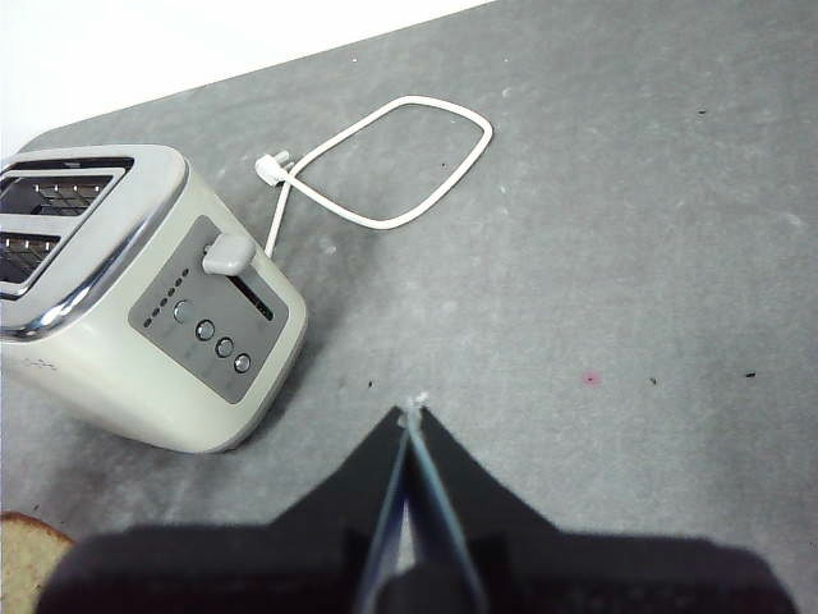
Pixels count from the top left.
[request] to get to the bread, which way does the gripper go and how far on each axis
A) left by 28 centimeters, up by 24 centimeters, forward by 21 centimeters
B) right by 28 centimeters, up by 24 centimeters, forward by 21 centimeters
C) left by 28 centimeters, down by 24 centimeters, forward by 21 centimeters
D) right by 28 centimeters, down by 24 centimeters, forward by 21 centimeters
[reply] C
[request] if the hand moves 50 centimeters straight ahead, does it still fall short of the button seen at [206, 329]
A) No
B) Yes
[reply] A
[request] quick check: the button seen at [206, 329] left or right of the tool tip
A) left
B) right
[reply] A
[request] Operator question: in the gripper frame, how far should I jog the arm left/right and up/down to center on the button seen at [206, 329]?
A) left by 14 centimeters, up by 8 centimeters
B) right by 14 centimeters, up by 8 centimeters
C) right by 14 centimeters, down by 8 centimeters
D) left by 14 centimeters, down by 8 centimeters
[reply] D
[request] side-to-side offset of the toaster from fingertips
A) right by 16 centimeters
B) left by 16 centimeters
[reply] B
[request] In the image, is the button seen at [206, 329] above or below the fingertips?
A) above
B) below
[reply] A
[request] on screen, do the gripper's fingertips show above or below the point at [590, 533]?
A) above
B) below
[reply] A
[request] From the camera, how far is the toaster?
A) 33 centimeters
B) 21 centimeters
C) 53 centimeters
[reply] A
